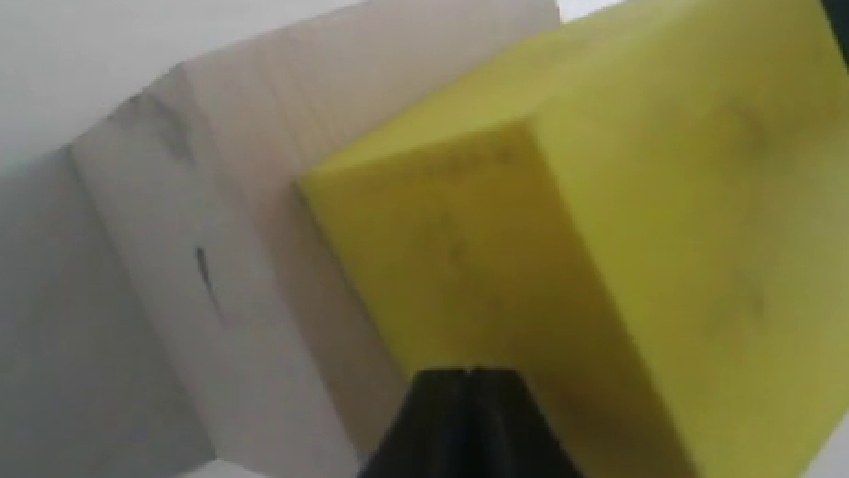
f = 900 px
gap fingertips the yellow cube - 39 mm
